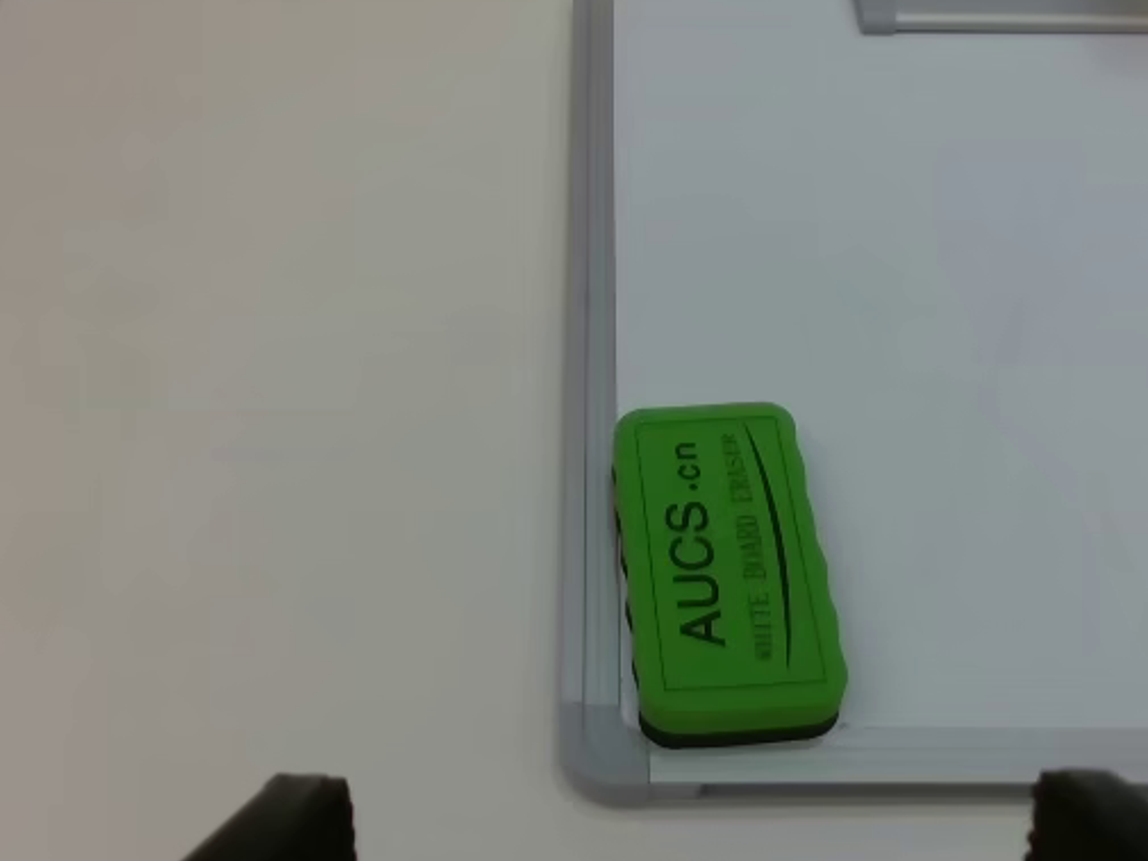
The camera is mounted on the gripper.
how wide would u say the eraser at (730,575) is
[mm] 61 mm
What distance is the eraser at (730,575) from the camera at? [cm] 41.3 cm
